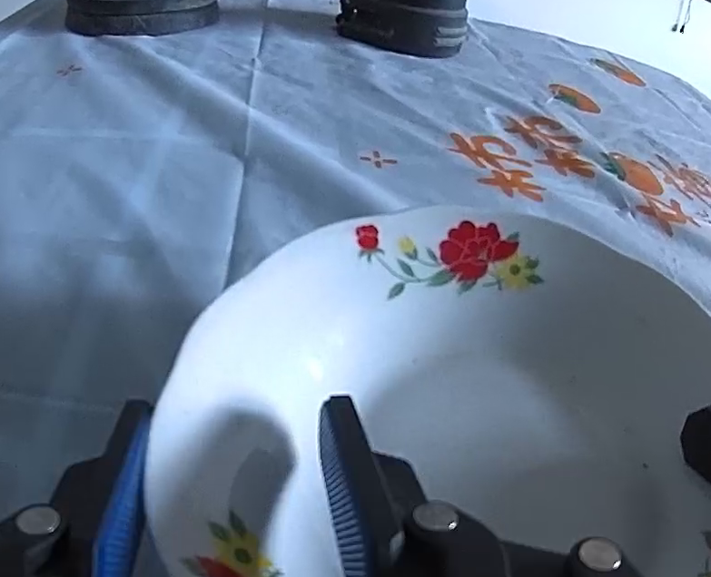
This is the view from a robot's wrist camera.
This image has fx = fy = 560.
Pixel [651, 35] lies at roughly 170.7 centimetres from the camera.
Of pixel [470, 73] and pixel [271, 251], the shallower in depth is pixel [271, 251].
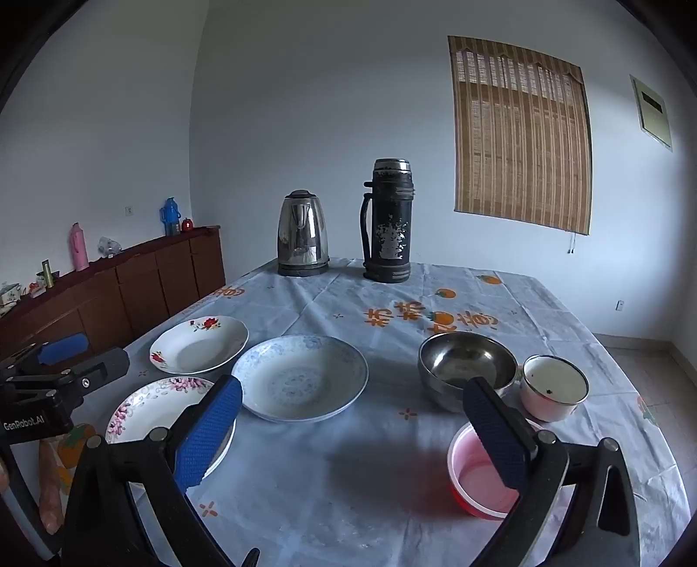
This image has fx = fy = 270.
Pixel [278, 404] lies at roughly 29.4 centimetres from the camera.
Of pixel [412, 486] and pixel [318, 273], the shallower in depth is pixel [412, 486].
